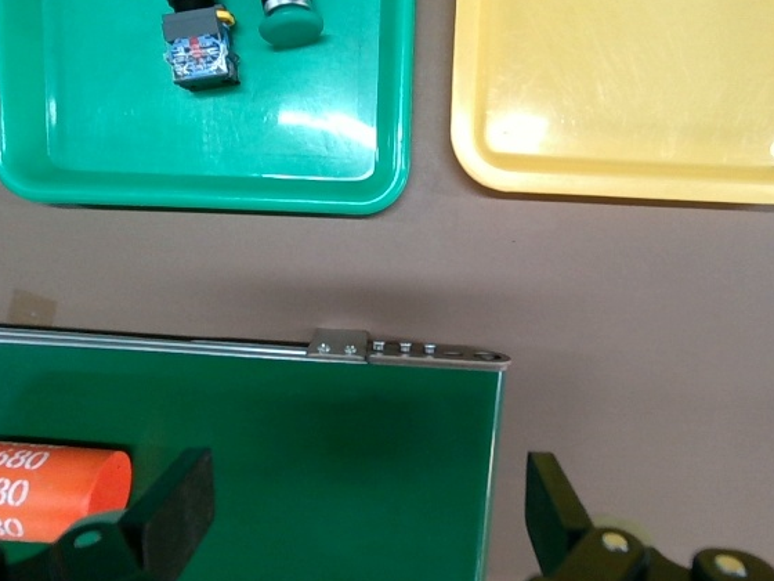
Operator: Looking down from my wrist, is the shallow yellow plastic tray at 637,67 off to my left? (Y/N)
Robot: N
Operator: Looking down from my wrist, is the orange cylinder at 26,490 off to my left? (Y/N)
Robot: Y
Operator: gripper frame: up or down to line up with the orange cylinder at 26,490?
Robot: down
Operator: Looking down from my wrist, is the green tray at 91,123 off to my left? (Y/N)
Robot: Y
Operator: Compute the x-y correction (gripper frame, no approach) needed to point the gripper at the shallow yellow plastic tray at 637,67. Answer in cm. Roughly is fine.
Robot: right by 16 centimeters, up by 17 centimeters
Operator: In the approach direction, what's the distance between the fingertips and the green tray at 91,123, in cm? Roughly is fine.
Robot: 20 centimeters
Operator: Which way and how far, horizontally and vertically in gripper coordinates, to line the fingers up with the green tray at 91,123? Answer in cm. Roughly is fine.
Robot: left by 19 centimeters, up by 13 centimeters
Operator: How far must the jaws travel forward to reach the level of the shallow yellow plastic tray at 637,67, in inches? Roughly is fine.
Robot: 8 inches
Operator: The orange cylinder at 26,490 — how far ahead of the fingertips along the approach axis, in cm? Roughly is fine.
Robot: 10 centimeters
